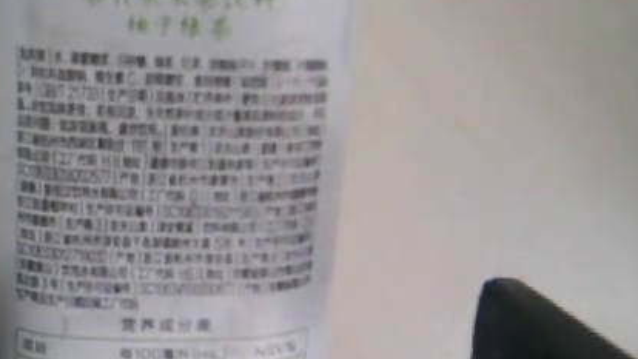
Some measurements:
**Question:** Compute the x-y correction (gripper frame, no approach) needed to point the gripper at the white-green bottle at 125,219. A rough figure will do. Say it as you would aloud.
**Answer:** Two centimetres to the left, two centimetres up.

